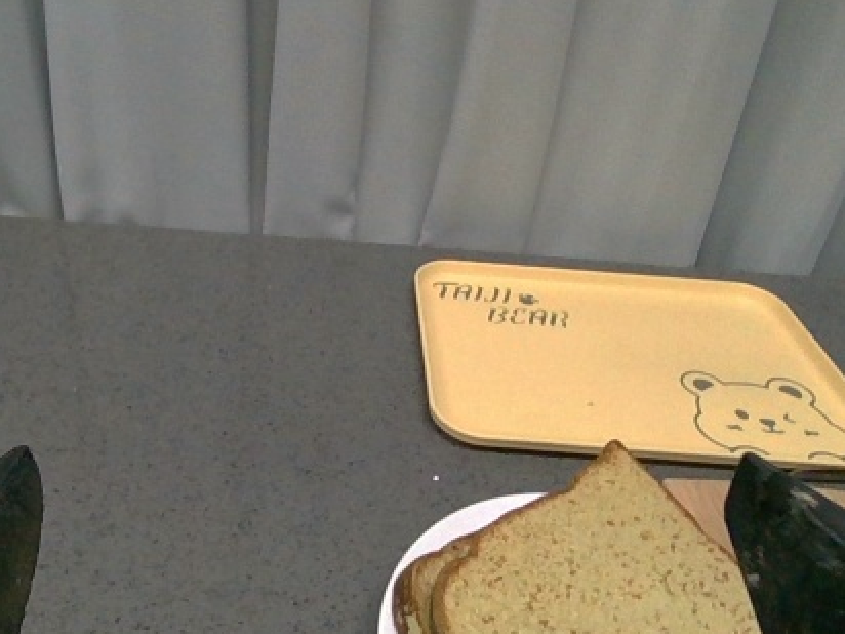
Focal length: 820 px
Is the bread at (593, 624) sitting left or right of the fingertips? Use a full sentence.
The side of the gripper that the bread at (593, 624) is on is the right.
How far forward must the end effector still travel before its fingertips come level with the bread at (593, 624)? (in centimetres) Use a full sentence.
Along the tool axis, the bread at (593, 624) sits beyond the tool tip by 14.8 centimetres.
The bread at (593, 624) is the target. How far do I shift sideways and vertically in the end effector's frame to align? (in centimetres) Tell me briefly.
Go 10.8 centimetres to the right and 20.4 centimetres down.
